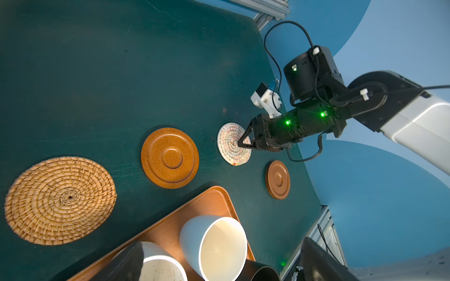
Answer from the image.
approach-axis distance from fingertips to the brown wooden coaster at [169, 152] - 20.6 cm.
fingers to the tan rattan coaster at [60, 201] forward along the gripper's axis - 9.9 cm.
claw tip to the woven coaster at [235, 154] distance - 30.0 cm.
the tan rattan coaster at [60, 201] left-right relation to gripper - Left.
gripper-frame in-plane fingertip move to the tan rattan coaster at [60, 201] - Left: 21.0 cm, down: 5.5 cm.
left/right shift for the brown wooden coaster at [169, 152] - Left: 9.6 cm.
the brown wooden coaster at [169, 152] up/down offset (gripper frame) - Down: 4.3 cm.
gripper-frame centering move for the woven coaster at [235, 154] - Right: 3.7 cm, down: 8.8 cm.
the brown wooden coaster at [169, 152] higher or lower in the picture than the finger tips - Higher.
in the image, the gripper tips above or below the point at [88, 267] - Above.
